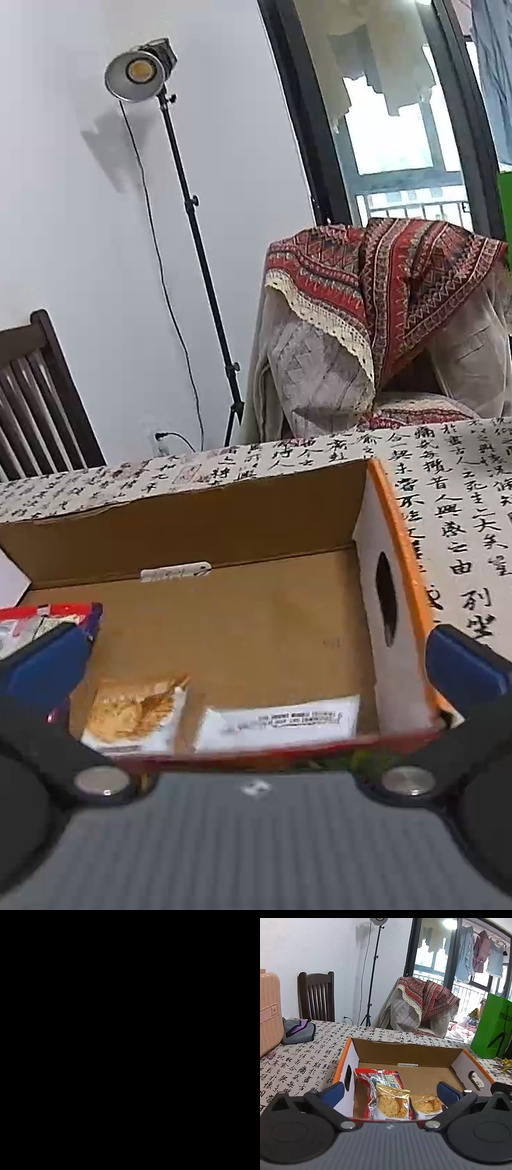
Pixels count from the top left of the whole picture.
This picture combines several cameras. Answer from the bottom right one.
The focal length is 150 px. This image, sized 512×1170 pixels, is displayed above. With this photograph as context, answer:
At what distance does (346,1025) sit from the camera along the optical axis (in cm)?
61.5

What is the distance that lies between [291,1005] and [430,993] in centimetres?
92.2

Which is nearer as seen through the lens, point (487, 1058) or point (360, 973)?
point (487, 1058)

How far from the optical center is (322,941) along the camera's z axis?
2.353 feet

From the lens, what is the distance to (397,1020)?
1042 millimetres

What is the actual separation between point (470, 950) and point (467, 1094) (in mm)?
2808

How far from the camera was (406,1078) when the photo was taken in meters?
0.351

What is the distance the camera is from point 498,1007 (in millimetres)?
419

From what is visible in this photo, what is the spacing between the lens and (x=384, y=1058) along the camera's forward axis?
0.385 meters

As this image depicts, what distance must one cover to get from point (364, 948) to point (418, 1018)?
1107mm

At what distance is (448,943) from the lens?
2.099m

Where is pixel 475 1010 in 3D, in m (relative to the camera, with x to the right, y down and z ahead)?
(2.316, -0.887, 3.211)

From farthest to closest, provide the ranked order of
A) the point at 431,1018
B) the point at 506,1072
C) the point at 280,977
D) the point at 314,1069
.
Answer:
1. the point at 431,1018
2. the point at 280,977
3. the point at 506,1072
4. the point at 314,1069

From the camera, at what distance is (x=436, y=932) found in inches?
79.61

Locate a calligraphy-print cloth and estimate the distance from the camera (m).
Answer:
(295, 1065), 0.324 m

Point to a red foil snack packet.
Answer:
(371, 1082)

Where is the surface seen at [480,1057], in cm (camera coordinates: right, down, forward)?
(39.6, 5.4, 51.7)

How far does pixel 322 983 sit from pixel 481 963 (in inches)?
113.41

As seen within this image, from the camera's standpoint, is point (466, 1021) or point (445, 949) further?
point (466, 1021)
